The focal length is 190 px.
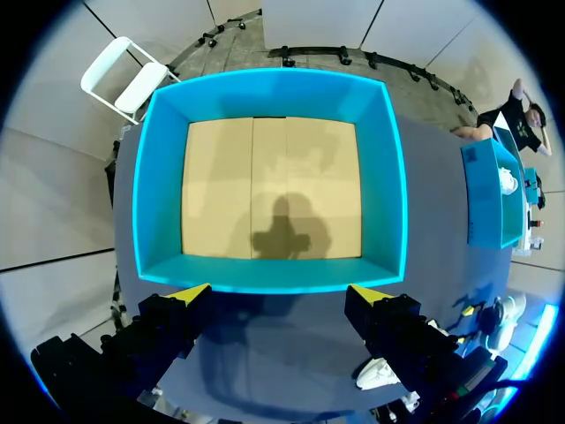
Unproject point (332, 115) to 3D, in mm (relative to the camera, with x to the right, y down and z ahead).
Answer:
(101, -198, 318)

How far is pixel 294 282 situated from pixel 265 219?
14.6 cm

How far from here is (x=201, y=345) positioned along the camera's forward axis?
341 mm

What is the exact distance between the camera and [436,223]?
347mm

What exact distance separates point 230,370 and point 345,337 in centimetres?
29.8

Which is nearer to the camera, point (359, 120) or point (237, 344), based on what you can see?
point (359, 120)

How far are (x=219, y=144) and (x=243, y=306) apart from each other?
1.080 feet

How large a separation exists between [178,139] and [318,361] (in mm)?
581

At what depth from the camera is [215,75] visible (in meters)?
0.204

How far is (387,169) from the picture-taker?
23.7 cm

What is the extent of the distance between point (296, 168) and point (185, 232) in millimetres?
249

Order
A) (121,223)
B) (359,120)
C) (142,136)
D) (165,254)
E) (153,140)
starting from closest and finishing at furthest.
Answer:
1. (142,136)
2. (153,140)
3. (165,254)
4. (359,120)
5. (121,223)

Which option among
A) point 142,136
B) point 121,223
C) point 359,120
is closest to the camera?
point 142,136

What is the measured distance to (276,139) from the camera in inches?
13.32

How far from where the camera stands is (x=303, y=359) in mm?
343

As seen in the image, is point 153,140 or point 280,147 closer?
point 153,140

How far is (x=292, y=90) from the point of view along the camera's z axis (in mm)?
250

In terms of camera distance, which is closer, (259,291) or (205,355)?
(259,291)

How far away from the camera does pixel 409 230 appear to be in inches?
13.63

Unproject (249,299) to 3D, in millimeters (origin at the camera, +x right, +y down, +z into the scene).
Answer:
(-63, 166, 342)

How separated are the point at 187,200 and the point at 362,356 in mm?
554

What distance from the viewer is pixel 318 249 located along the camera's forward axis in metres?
0.338

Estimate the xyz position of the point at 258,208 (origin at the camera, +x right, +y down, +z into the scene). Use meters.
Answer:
(-0.041, -0.015, 0.339)
